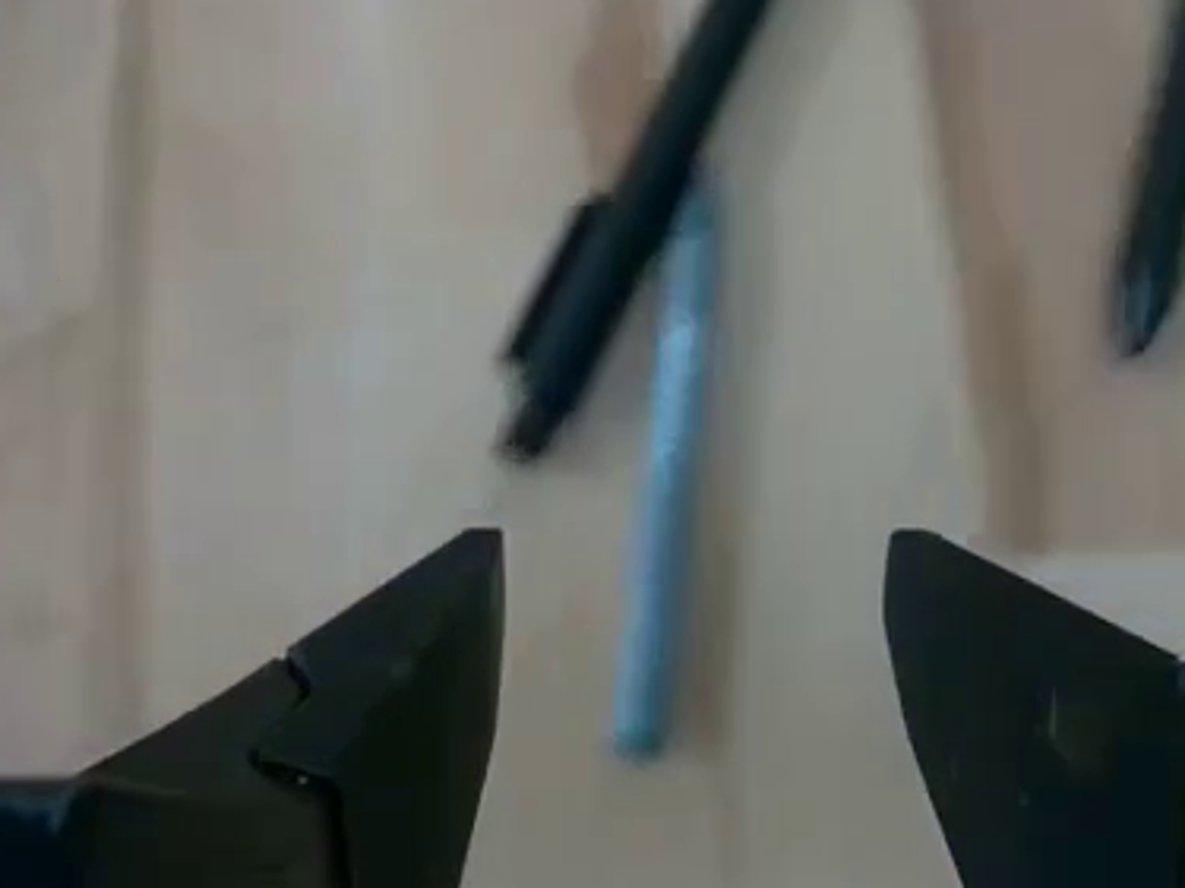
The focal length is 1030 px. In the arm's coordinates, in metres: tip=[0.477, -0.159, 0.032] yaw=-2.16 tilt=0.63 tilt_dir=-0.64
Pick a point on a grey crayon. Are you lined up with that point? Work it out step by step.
Grey crayon: at (662, 472)
Where the gripper would land, going straight down: (681, 615)
Gap right in the image ≈ -0.003 m
Gap up in the image ≈ 0.020 m
Image right, in the arm's axes = (cos(yaw), sin(yaw)) = (cos(-2.16), sin(-2.16)) = (-0.556, -0.831)
Image up, in the arm's axes = (-sin(yaw), cos(yaw)) = (0.831, -0.556)
Move = gap right × image right + gap up × image up = -0.003 × (-0.556, -0.831) + 0.020 × (0.831, -0.556) = (0.018, -0.009) m
New position = tip + move = (0.477, -0.159) + (0.018, -0.009) = (0.495, -0.168) m
Length of the move = √(0.018² + (-0.009)²) = 0.02012 m
Lined up (within 0.02 m)? 0.02012 ≥ 0.02, so no
